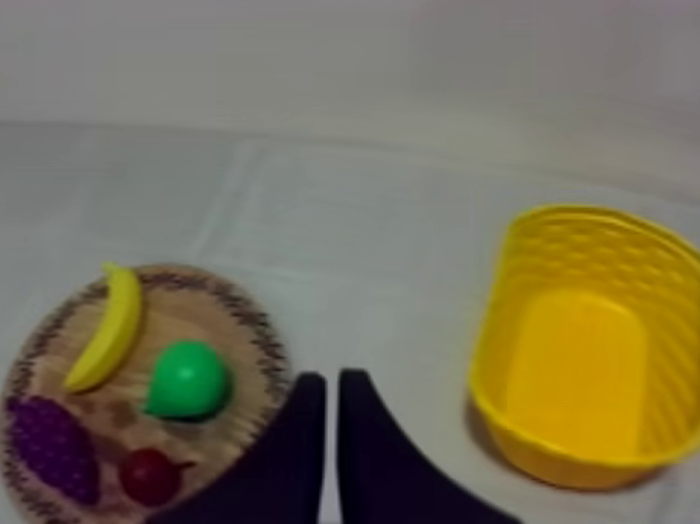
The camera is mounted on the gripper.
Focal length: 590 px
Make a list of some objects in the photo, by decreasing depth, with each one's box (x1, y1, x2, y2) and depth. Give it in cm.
1. yellow toy banana: [64, 263, 143, 392]; 52.0 cm
2. green toy fruit: [144, 340, 231, 419]; 46.8 cm
3. purple toy grapes: [9, 396, 100, 506]; 45.2 cm
4. red toy cherry: [118, 448, 193, 507]; 43.4 cm

